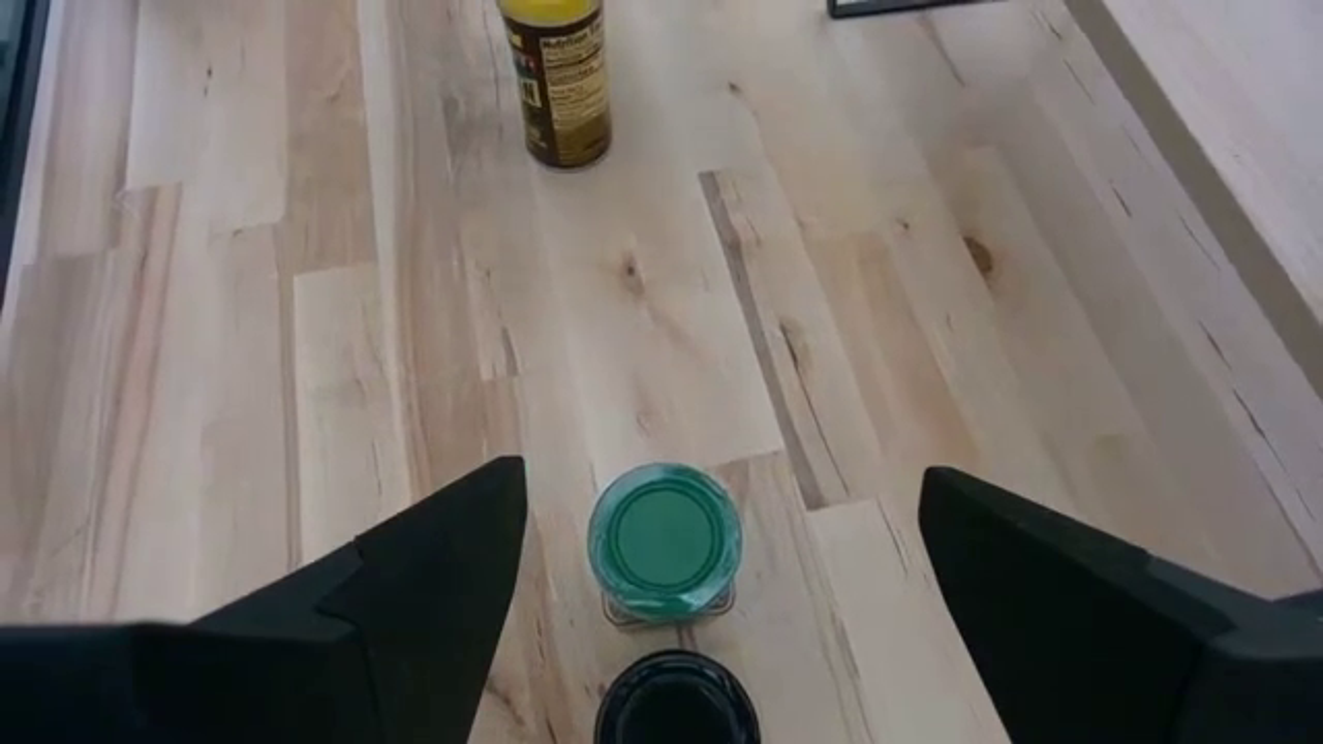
> Looking at this photo, is the black lid at (677, 699) or the yellow-lidded jar farther from where the picture was taken?
yellow-lidded jar
> how wide the green lid at (664, 528) is? Measure in centimeters. Digits only.
4.3
> need distance the yellow-lidded jar at (563, 120) to the green lid at (664, 528)
Measure in centimeters. Digits only.
23.4
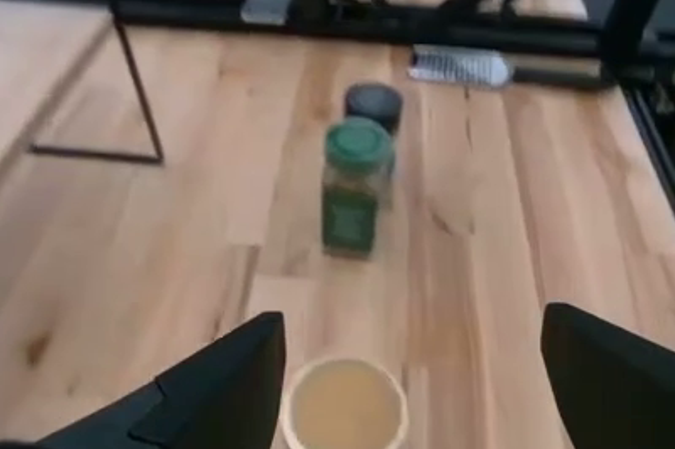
> how wide the dark-lidded jar at (360, 140) is? Measure in centimeters. Digits only.
4.5
